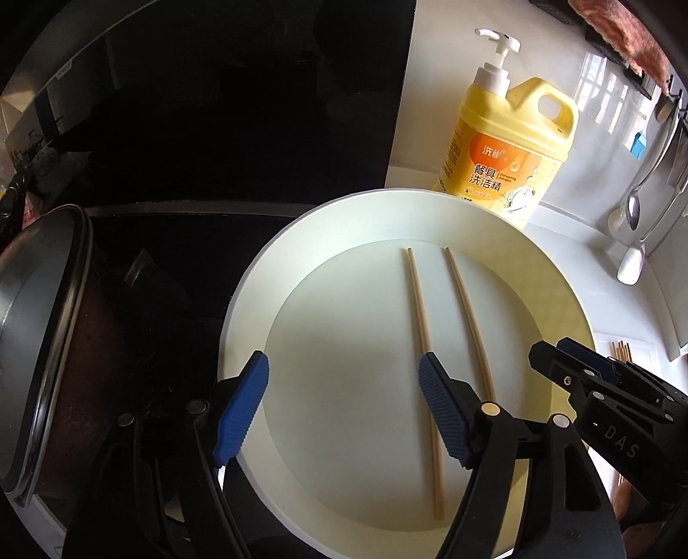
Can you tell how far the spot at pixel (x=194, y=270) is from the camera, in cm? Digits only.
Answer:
25.7
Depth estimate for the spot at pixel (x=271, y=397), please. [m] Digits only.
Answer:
0.171
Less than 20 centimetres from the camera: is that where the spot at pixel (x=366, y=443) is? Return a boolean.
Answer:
true
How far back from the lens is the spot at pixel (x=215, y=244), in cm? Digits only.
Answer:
27.8
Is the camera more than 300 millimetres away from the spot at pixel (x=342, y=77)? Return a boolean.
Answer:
false
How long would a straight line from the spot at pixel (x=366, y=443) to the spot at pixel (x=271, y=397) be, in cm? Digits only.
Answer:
7.4
